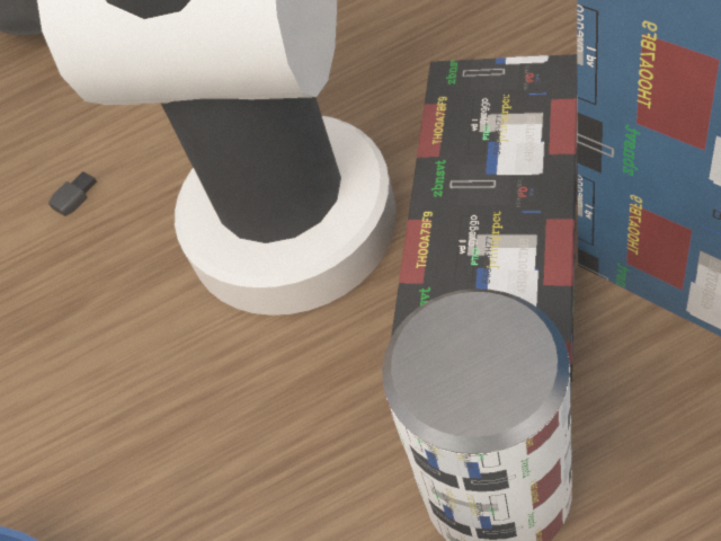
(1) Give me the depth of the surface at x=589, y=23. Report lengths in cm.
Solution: 35.3 centimetres.
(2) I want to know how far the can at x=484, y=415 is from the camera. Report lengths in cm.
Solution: 31.7 centimetres.
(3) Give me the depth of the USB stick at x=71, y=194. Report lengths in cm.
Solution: 57.7 centimetres.
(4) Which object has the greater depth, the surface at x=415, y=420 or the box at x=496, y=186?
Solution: The box at x=496, y=186.
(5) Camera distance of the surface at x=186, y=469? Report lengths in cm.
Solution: 46.4 centimetres.
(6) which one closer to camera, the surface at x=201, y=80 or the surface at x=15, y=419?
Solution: The surface at x=201, y=80.
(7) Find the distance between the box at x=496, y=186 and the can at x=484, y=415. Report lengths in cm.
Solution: 18.7 centimetres.
